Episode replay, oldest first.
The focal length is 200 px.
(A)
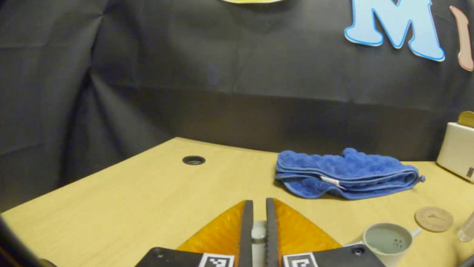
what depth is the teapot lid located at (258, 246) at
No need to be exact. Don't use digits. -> Nine centimetres.
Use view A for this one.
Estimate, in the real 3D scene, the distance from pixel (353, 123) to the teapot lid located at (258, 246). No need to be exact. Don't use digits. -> Fifty-three centimetres.
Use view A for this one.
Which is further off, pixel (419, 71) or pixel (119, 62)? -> Pixel (119, 62).
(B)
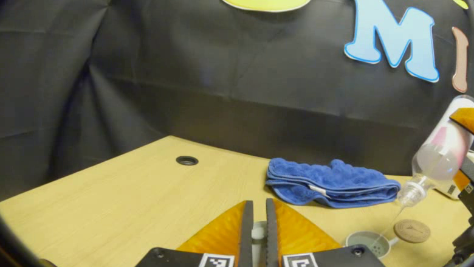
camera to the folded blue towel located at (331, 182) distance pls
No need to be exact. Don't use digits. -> Forty-one centimetres.
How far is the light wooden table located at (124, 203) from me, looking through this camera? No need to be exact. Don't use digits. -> Twenty-seven centimetres.
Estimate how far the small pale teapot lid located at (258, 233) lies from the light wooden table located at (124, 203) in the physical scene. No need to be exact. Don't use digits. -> Twenty-eight centimetres.
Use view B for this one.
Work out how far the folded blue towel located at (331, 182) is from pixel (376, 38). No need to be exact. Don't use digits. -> Fifty-one centimetres.
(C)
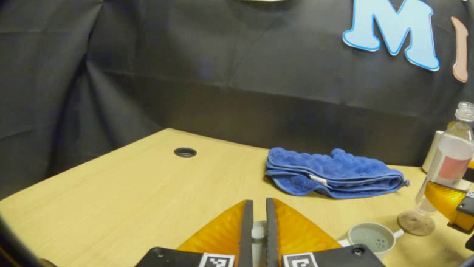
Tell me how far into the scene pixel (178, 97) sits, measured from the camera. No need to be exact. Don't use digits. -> Sixty-one centimetres.
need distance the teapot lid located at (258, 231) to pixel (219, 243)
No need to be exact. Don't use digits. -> Three centimetres.
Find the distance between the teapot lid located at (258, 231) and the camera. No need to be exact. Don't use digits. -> Ten centimetres.
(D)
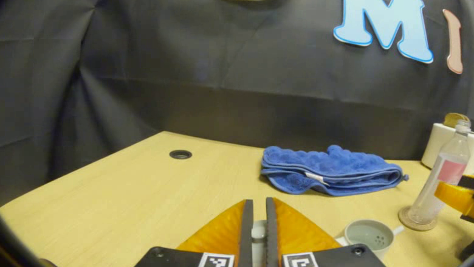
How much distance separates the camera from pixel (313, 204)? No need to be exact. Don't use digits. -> Thirty-two centimetres.
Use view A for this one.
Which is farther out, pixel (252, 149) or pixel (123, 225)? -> Pixel (252, 149).
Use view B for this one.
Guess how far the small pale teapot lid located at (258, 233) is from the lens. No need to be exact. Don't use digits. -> Ten centimetres.
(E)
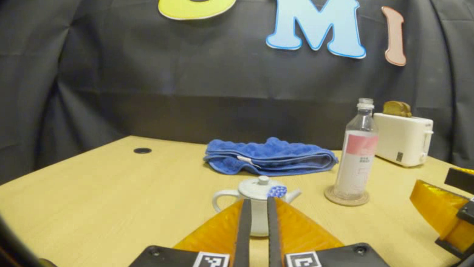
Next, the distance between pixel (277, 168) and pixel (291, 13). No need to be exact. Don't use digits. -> Sixty-one centimetres.
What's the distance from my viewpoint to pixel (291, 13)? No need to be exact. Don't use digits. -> Fifty-six centimetres.
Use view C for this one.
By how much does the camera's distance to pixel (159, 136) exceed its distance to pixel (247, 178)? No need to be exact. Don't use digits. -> Nineteen centimetres.
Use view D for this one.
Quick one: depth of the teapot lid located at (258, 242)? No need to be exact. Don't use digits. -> Nine centimetres.
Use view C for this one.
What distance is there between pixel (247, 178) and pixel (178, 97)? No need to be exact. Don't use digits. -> Thirty-seven centimetres.
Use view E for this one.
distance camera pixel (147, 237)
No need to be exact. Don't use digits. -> Twenty-one centimetres.
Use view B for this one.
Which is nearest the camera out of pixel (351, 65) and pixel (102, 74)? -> Pixel (351, 65).
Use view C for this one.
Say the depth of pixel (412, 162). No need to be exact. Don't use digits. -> Forty-nine centimetres.
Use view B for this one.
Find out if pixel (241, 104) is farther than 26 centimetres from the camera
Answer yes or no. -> Yes.
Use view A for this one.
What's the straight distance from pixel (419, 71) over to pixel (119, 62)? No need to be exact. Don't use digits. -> One hundred two centimetres.
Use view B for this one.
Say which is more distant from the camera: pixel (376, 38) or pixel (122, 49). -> Pixel (122, 49).
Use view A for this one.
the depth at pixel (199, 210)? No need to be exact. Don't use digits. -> Twenty-nine centimetres.
